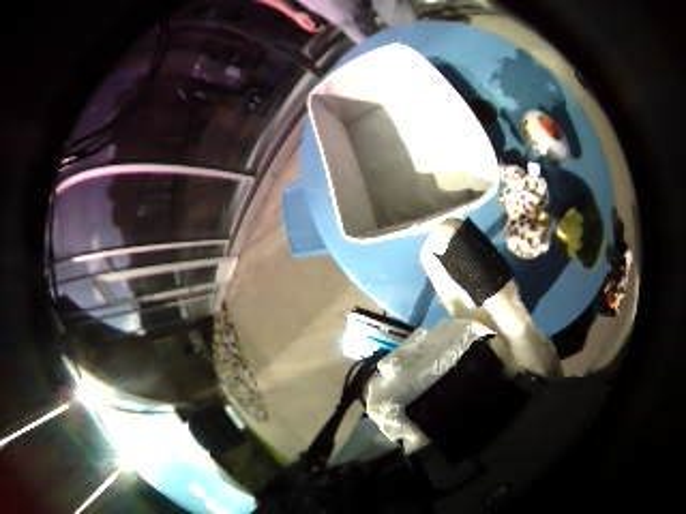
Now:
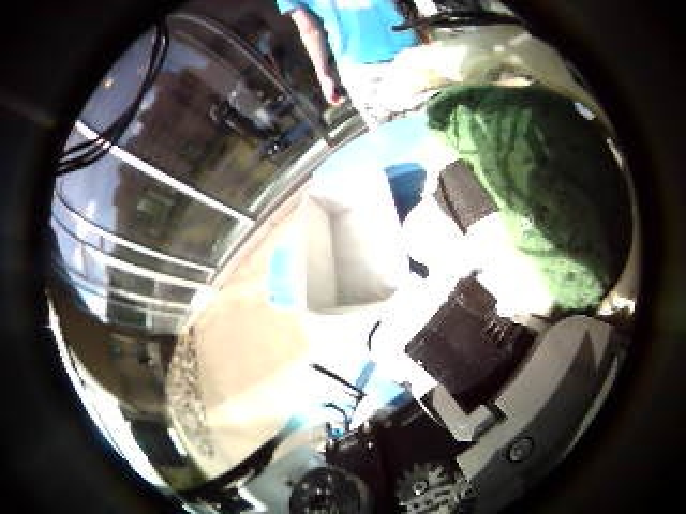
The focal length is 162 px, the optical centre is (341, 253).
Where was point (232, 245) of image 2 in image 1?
[239, 208]
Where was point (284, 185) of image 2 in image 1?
[275, 130]
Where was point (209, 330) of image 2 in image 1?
[239, 300]
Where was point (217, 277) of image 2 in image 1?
[233, 246]
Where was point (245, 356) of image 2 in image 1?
[280, 314]
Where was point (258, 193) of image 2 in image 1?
[251, 148]
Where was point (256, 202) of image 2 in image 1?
[251, 157]
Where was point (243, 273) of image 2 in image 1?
[258, 234]
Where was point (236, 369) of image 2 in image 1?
[275, 329]
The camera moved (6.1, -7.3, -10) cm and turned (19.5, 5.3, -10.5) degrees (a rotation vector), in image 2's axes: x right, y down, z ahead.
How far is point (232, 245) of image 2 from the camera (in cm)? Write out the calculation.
Match in image 1: (239, 208)
Lens distortion: too large to triangulate
Depth by eye ≈ 186.2 cm
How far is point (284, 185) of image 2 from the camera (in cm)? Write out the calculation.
Match in image 1: (275, 130)
Lens distortion: too large to triangulate
Depth by eye ≈ 166.6 cm
